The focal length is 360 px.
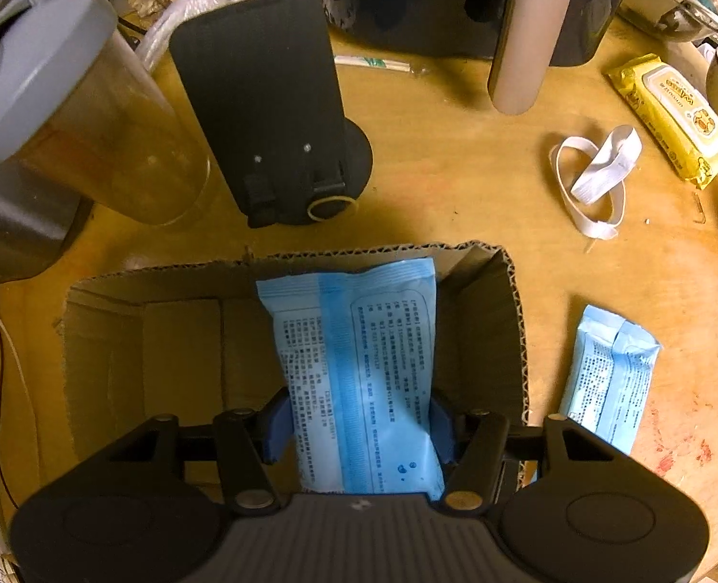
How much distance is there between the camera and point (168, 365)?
0.702 ft

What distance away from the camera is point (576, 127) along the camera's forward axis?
23.2 cm

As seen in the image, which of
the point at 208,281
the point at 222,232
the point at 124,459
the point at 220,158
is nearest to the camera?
the point at 124,459

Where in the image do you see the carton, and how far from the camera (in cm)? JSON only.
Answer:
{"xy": [120, 351], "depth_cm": 19.5}

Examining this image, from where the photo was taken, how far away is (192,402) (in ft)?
0.686

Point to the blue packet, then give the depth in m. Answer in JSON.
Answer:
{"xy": [360, 370], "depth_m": 0.128}

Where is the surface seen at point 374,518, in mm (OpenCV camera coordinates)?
(3, 38, 51)

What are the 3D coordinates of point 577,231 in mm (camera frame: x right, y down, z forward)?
(155, -45, 218)

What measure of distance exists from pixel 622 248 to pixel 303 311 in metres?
0.236

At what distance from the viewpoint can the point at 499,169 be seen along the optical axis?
0.228 m

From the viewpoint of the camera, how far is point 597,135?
230 mm

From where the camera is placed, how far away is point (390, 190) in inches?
9.05

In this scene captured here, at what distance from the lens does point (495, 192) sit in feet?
0.740

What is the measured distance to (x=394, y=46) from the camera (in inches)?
9.30

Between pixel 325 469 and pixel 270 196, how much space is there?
137 millimetres

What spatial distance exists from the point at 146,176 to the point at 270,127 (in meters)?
0.081

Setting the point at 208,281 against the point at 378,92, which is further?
the point at 378,92

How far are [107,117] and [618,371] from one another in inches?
12.64

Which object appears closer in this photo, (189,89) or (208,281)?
(189,89)
